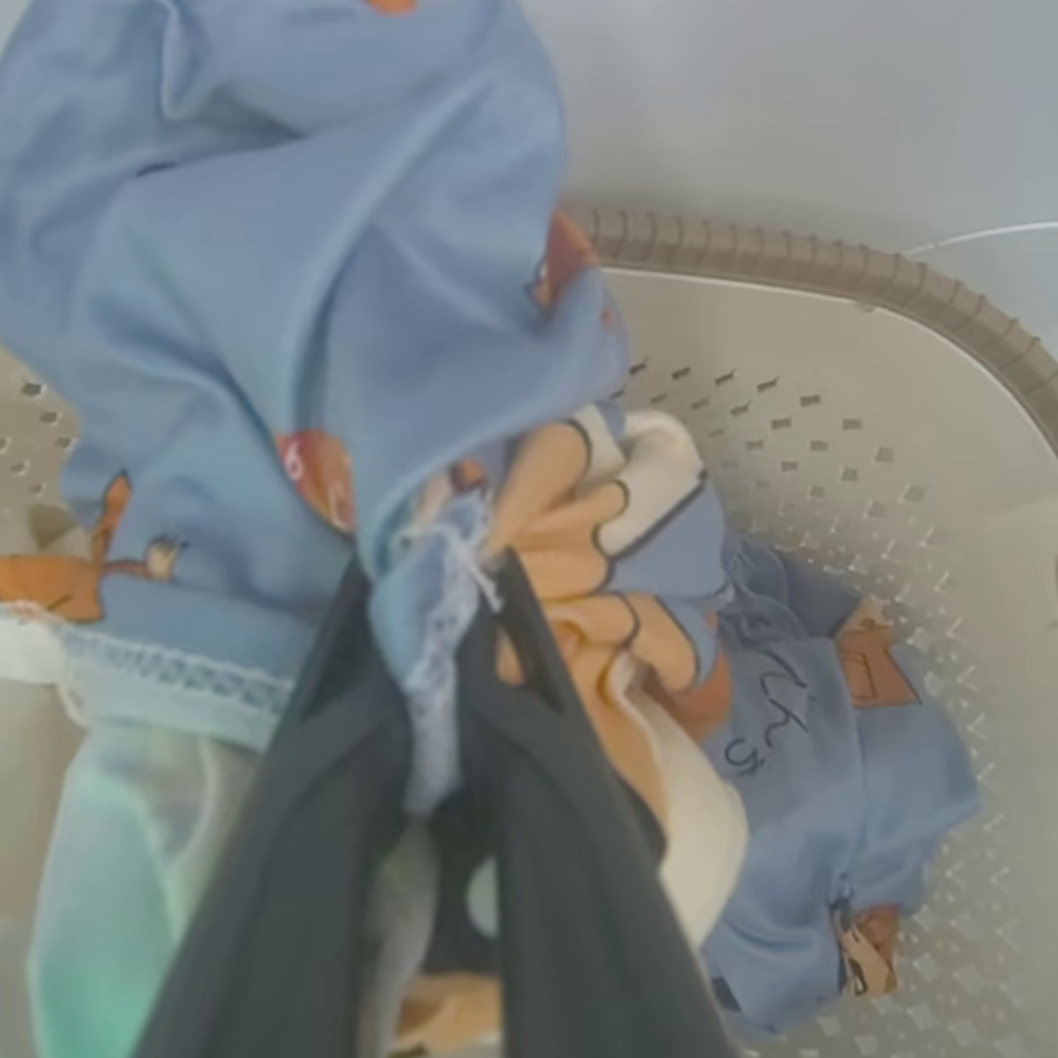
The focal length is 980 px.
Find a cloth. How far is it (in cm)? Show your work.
Location: (841, 757)
Opposite edges: (837, 995), (845, 585)
Size in the image = sqrt((845 - 837)^2 + (995 - 585)^2) = 410 px
Real size: about 9.8 cm
Distance from the camera = focal length * real size / size in the image = 980 * 9.8 / 410 = 23.4 cm
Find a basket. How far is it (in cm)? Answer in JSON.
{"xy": [902, 439], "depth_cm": 24.3}
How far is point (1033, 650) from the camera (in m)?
0.229
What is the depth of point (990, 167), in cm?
20.0
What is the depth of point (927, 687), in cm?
23.7
